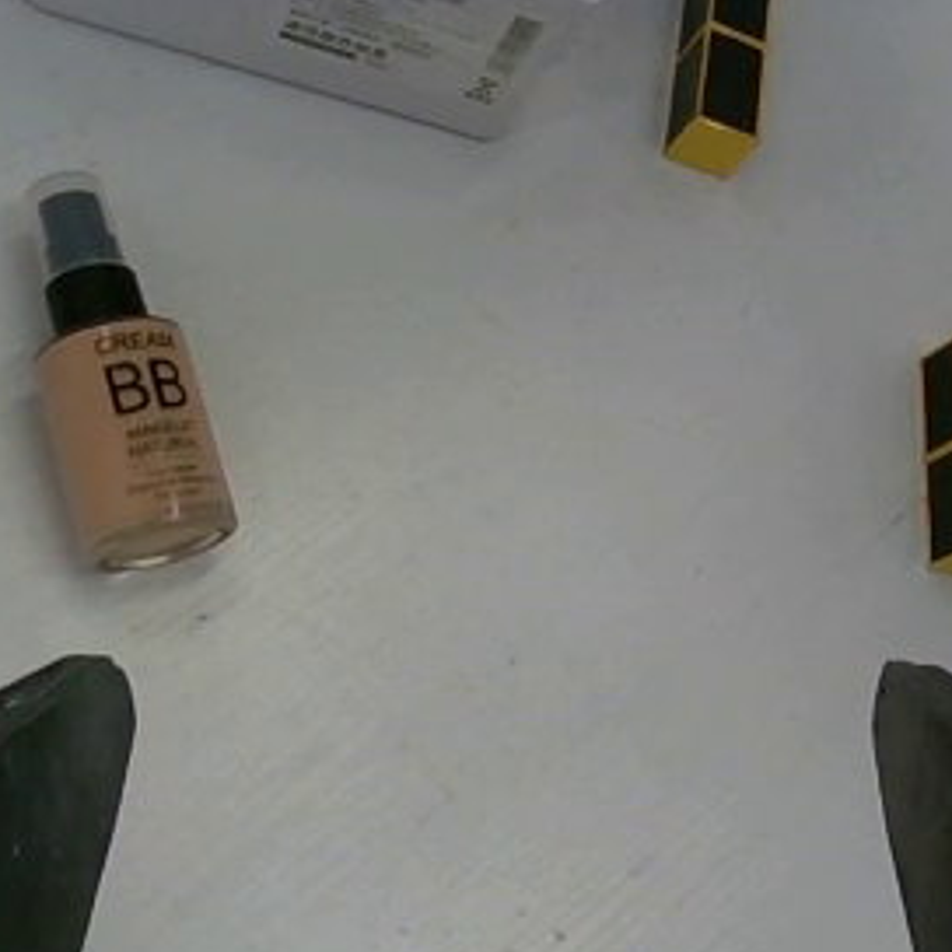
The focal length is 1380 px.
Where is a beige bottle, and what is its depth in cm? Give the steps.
Pixel: (131, 435)
Endpoints: (56, 176), (167, 563)
Size in pixels = sqrt((167 - 56)^2 + (563 - 176)^2) = 403 px
Real size: about 10.0 cm
Distance from the camera = focal length * real size / size in pixels = 1380 * 10.0 / 403 = 34.2 cm
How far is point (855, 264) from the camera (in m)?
0.455
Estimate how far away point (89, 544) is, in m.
0.314
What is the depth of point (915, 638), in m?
0.420
